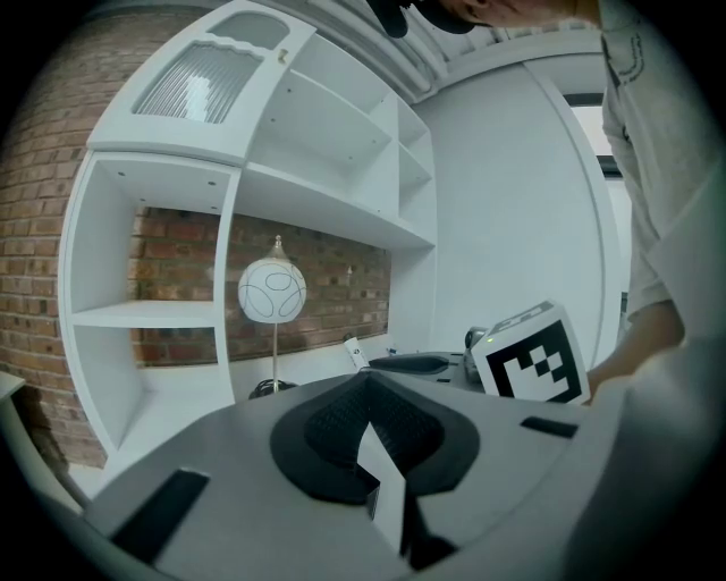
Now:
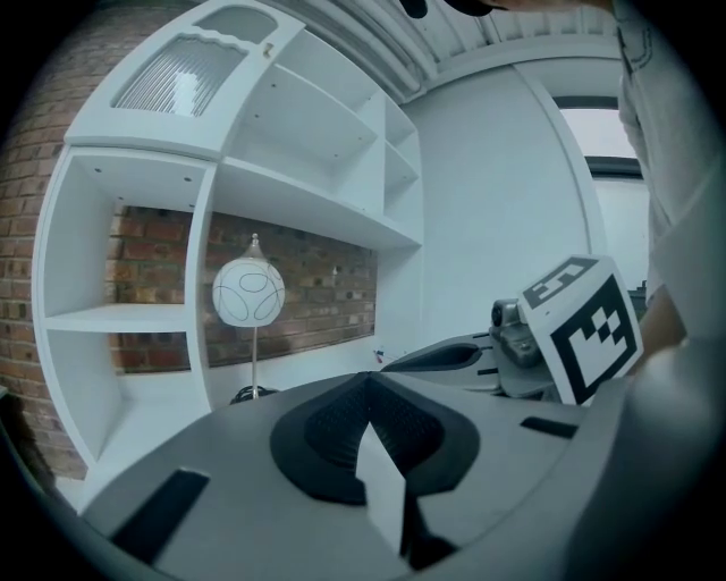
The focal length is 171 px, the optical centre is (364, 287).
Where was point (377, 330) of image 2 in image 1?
[389, 329]
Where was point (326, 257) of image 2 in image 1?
[342, 256]
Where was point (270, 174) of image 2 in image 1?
[292, 179]
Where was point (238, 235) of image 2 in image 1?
[258, 235]
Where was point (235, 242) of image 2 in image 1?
[255, 242]
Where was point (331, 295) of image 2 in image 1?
[346, 294]
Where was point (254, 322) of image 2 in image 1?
[278, 319]
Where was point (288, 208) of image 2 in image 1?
[307, 210]
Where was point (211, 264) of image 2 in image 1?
[232, 264]
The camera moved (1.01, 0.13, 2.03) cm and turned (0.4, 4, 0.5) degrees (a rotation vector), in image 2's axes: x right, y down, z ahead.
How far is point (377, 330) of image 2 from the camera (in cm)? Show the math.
Match in image 1: (389, 329)
Lens distortion: small
Corrected for the turn = (389, 329) rotated by (-0.4, -4, -0.5) degrees = (377, 330)
Shift in x = 377 - 377 = 0 px, too small to triangulate
Depth ~ 83.9 cm
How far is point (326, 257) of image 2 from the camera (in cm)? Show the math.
Match in image 1: (342, 256)
Lens distortion: small
Corrected for the turn = (342, 256) rotated by (-0.4, -4, -0.5) degrees = (330, 257)
Shift in x = 330 - 326 = 4 px, too small to triangulate
Depth ~ 70.4 cm
